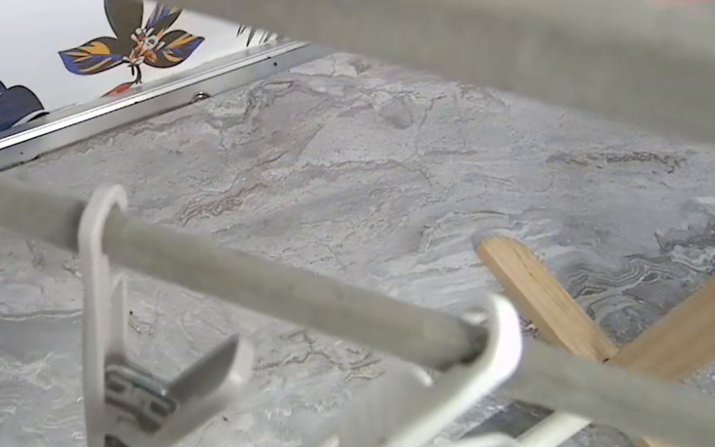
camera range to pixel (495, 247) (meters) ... 0.492
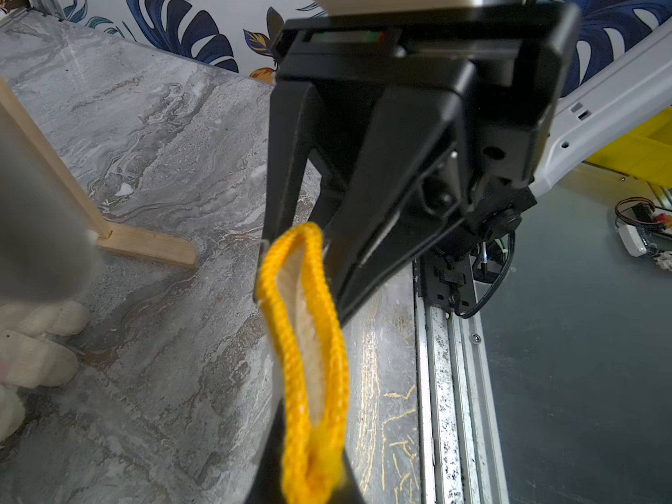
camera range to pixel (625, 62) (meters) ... 0.301
